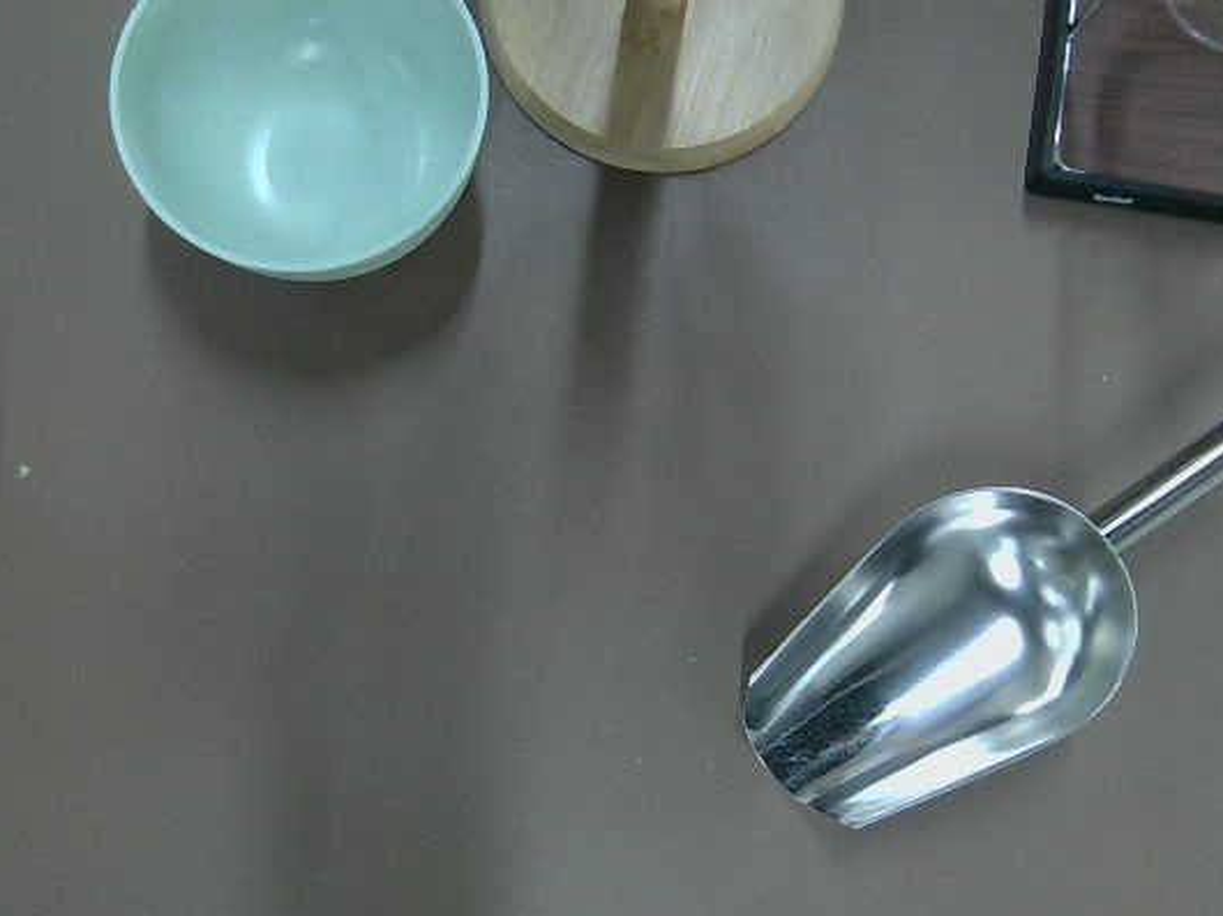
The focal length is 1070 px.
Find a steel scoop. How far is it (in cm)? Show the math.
Position in the image: (951, 658)
Edges: (1000, 487), (1103, 704)
Size in pixels = √((1103 - 1000)² + (704 - 487)²) = 240 px
Actual size ≈ 8.6 cm
Depth = focal length · actual size / size in pixels = 1070 · 8.6 / 240 = 38.3 cm
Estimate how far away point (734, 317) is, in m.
0.436
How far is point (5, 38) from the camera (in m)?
0.439
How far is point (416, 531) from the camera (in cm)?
42.5
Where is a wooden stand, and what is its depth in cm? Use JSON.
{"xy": [663, 70], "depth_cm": 43.4}
